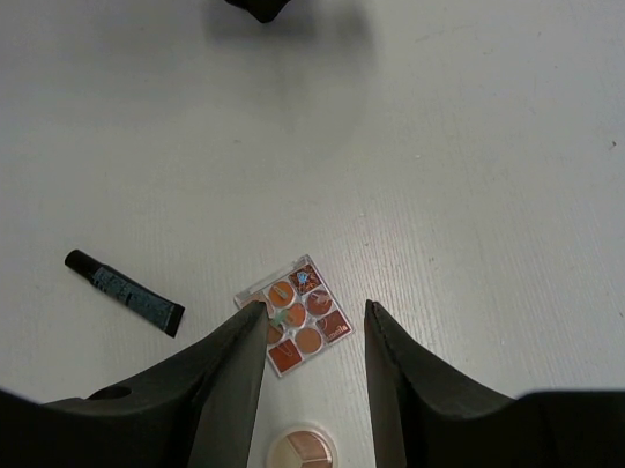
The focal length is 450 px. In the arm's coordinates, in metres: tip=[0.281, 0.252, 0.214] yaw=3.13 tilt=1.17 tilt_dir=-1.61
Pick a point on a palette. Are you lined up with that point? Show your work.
Palette: at (309, 321)
Going straight down, the gripper lands at: (306, 358)
Error right in the image ≈ 0.002 m
Error up in the image ≈ 0.027 m
Image right, in the arm's axes = (cos(yaw), sin(yaw)) = (cos(3.13), sin(3.13)) = (-1.000, 0.012)
Image up, in the arm's axes = (-sin(yaw), cos(yaw)) = (-0.012, -1.000)
Move = error right × image right + error up × image up = 0.002 × (-1.000, 0.012) + 0.027 × (-0.012, -1.000) = (-0.002, -0.027) m
Goal = tip + move = (0.281, 0.252) + (-0.002, -0.027) = (0.279, 0.225) m
Distance to move = √((-0.002)² + (-0.027)²) = 0.027 m
Lined up (within 0.02 m)? 0.027 ≥ 0.02, so no
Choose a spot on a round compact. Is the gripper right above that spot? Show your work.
Round compact: at (302, 458)
Going straight down, the gripper lands at: (306, 358)
Error right in the image ≈ -0.002 m
Error up in the image ≈ -0.069 m
Image right, in the arm's axes = (cos(yaw), sin(yaw)) = (cos(3.13), sin(3.13)) = (-1.000, 0.012)
Image up, in the arm's axes = (-sin(yaw), cos(yaw)) = (-0.012, -1.000)
Move = error right × image right + error up × image up = -0.002 × (-1.000, 0.012) + (-0.069) × (-0.012, -1.000) = (0.003, 0.069) m
Goal = tip + move = (0.281, 0.252) + (0.003, 0.069) = (0.284, 0.321) m
Distance to move = √(0.003² + 0.069²) = 0.069 m
Lined up (within 0.02 m)? 0.069 ≥ 0.02, so no
